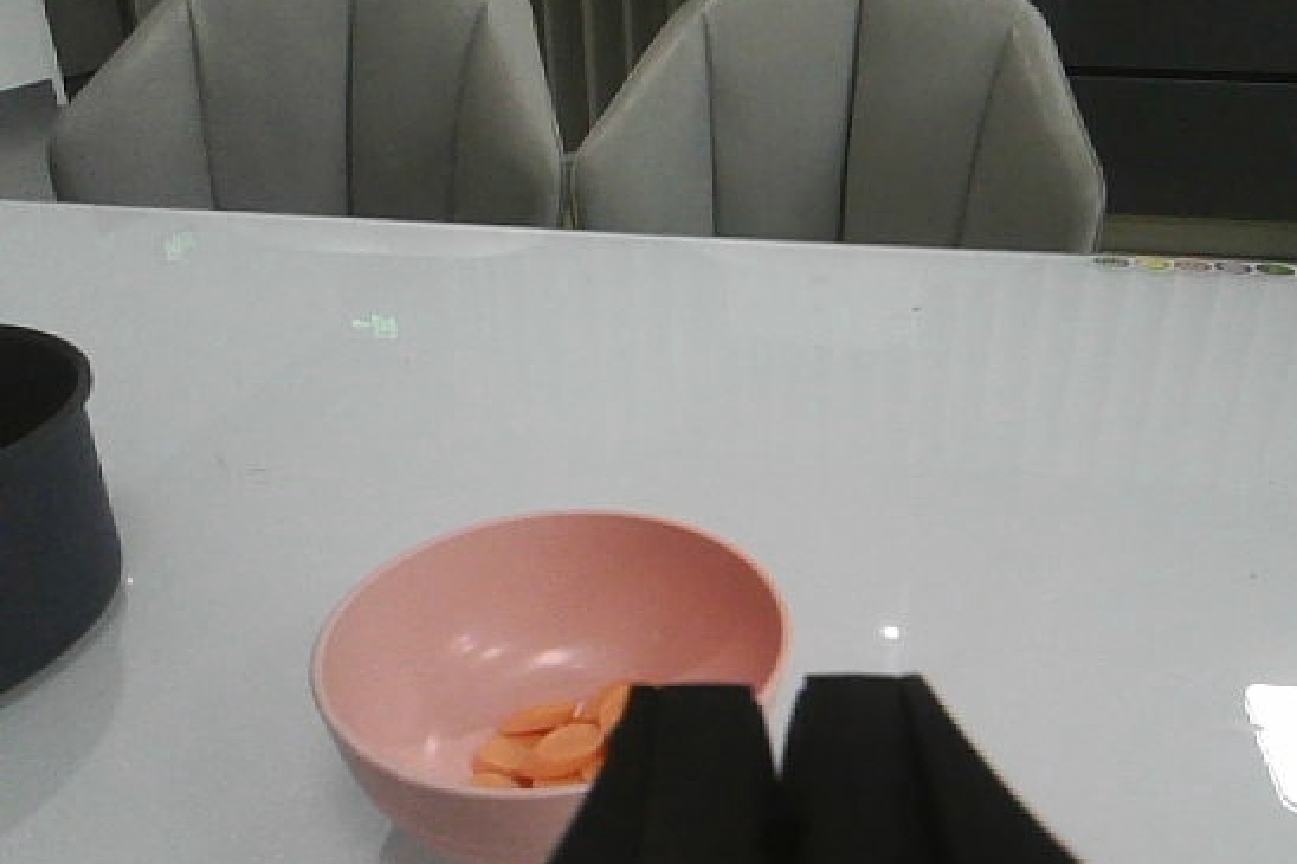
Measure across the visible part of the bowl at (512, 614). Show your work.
Actual size ≈ 13.2 cm
Edges: (365, 787), (706, 536)
Size in pixels = √((706 - 365)² + (787 - 536)²) = 423 px
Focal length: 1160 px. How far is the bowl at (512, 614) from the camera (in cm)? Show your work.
Depth = focal length × actual size / size in pixels = 1160 × 13.2 / 423 = 36.2 cm
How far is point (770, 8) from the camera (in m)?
1.052
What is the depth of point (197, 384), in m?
0.614
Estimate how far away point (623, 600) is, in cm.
39.7
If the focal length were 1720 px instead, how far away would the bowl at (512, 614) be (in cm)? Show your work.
Depth = focal length × actual size / size in pixels = 1720 × 13.2 / 423 = 53.7 cm
